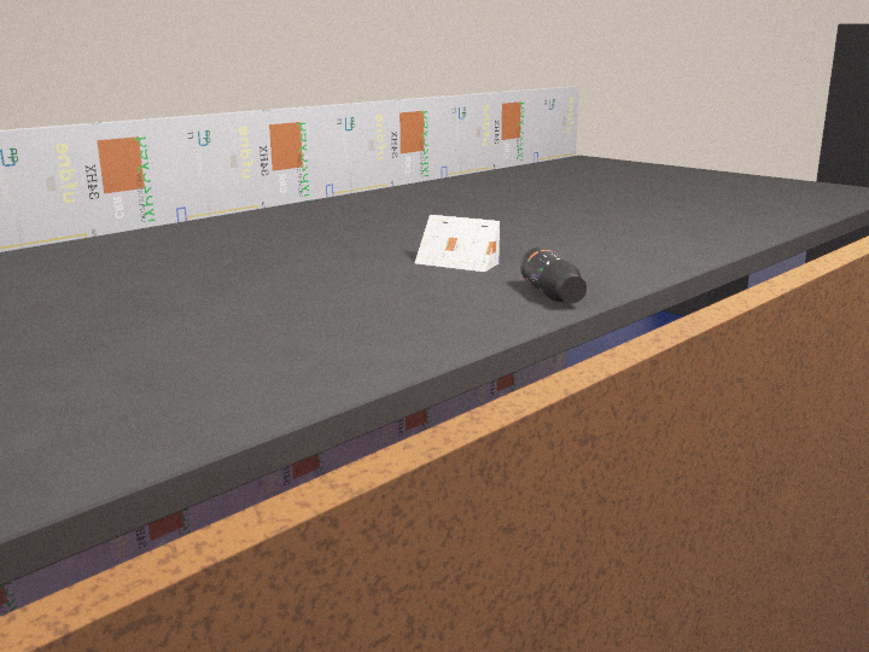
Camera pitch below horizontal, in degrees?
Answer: 19°.
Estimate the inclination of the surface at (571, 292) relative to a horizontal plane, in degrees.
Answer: 90°.
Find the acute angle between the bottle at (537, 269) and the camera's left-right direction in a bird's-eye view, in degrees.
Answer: 76°.
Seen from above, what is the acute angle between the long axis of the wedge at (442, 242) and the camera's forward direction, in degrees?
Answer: 64°.
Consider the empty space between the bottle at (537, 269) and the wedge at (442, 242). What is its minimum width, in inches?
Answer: 2.9 inches.
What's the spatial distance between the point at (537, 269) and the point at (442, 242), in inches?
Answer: 7.5 inches.
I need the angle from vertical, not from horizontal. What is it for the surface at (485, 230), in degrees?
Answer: 40°.
